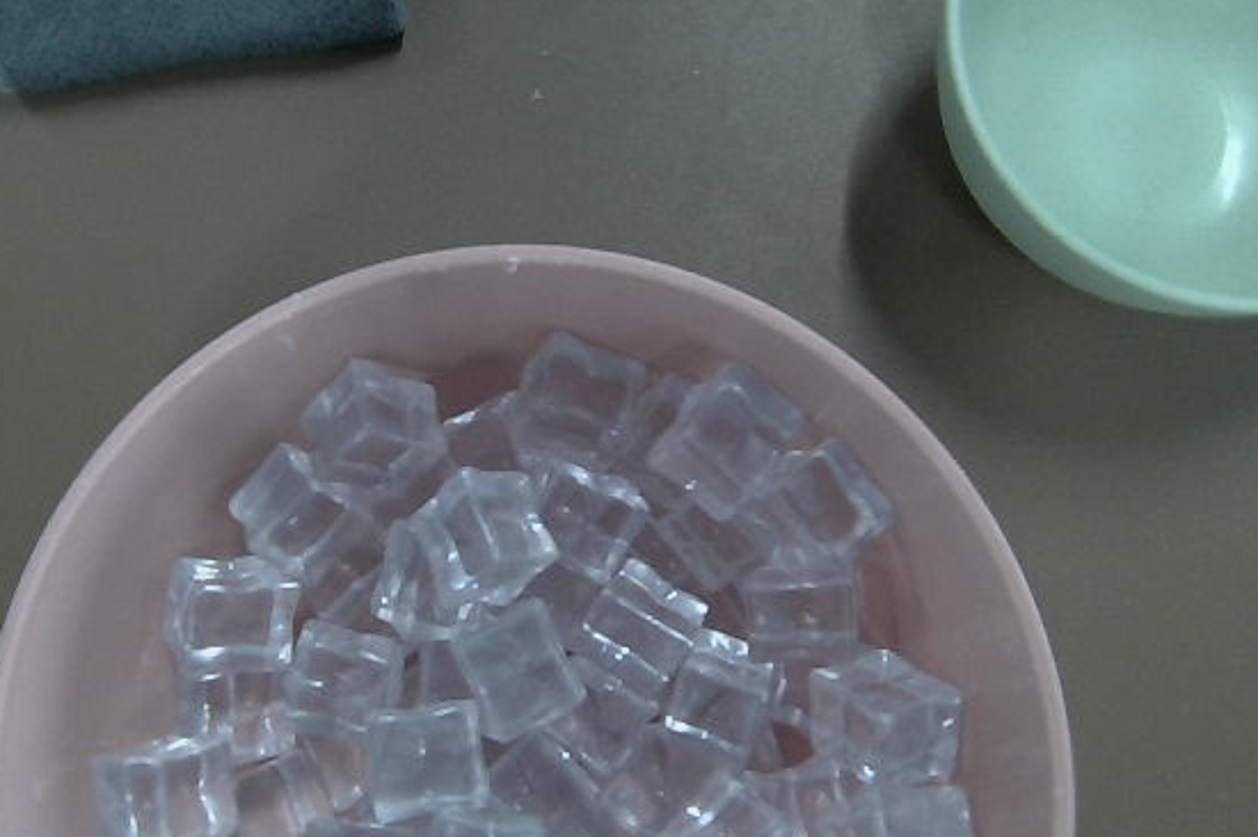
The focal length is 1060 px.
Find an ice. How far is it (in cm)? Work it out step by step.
Location: (165, 792)
Edges: (97, 805), (231, 791)
Size in pixels = √((231 − 97)² + (805 − 791)²) = 135 px
Real size ≈ 2.7 cm
Depth = focal length × real size / size in pixels = 1060 × 2.7 / 135 = 21.2 cm
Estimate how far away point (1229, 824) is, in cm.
27.8
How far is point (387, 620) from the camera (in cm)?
24.2
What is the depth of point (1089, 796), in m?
0.28
